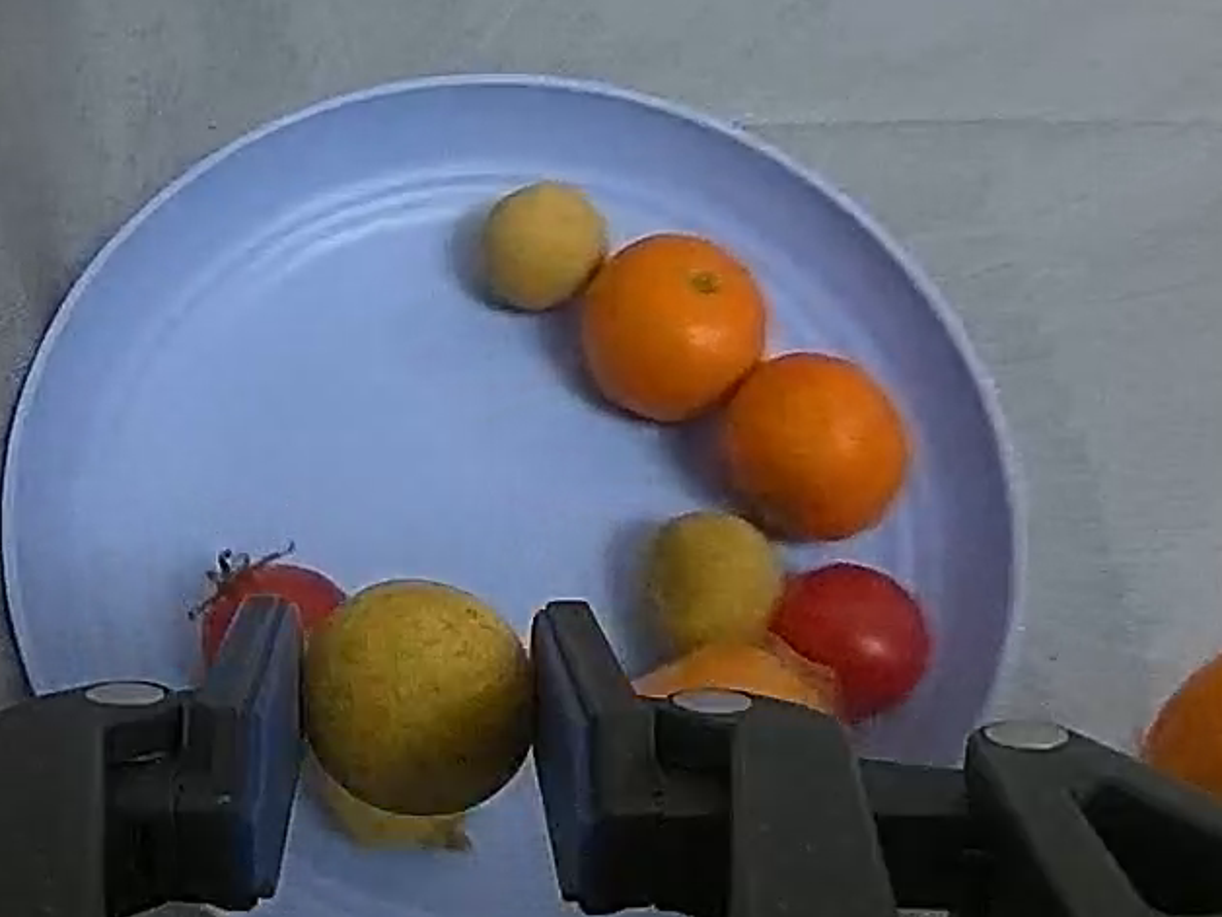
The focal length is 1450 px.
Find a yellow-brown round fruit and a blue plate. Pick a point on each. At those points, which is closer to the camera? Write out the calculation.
Yellow-brown round fruit: pixel (417, 672), depth: about 13.0 cm
Blue plate: pixel (287, 357), depth: about 29.8 cm
Depths: 13.0 < 29.8
Answer: yellow-brown round fruit
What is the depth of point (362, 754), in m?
0.13
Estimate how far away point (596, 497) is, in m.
0.29
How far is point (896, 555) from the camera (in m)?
0.28
